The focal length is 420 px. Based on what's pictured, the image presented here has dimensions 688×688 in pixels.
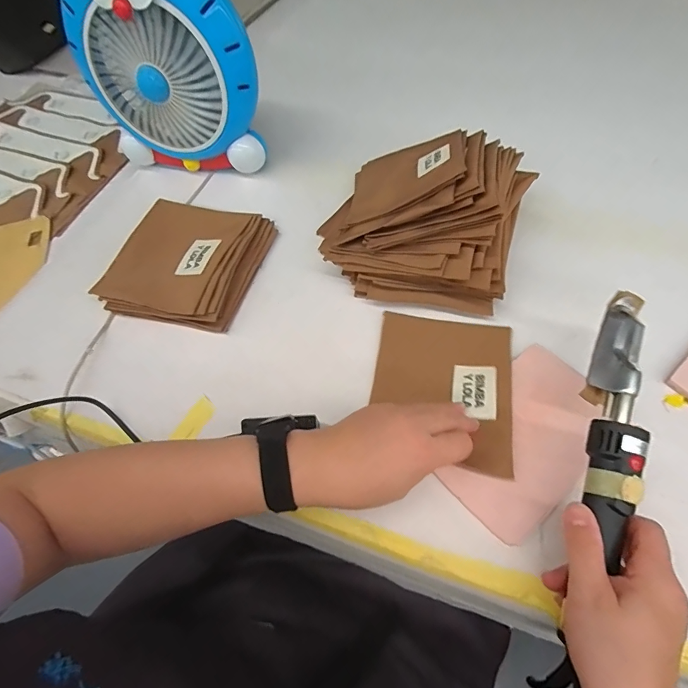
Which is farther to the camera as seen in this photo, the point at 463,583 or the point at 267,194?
the point at 267,194

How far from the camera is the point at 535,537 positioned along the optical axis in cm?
34.7

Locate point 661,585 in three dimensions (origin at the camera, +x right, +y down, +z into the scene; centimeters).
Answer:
(19.8, 15.1, 26.1)

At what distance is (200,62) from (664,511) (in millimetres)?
675

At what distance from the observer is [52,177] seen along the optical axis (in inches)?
27.48

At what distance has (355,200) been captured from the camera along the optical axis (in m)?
0.556

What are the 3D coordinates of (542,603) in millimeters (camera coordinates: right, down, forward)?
(152, 199, 321)

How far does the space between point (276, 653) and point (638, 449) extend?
0.353m

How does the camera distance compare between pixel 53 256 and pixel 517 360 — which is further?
pixel 53 256

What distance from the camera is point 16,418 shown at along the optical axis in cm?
50.1

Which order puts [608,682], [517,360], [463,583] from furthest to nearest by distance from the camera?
[517,360], [463,583], [608,682]

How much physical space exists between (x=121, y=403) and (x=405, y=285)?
32.9cm

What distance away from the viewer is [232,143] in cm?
59.3

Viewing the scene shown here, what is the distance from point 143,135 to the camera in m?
0.611

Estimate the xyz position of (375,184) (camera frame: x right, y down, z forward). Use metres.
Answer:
(0.040, -0.205, 0.536)

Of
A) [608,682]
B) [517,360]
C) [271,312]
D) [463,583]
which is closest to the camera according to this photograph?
[608,682]

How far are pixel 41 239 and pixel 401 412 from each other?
611 mm

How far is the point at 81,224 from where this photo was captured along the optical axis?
62.5 centimetres

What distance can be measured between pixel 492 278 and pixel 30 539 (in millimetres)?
442

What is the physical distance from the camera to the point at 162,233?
537 mm

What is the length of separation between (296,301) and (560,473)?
320 mm

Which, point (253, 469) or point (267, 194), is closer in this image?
point (253, 469)

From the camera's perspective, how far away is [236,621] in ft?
1.311
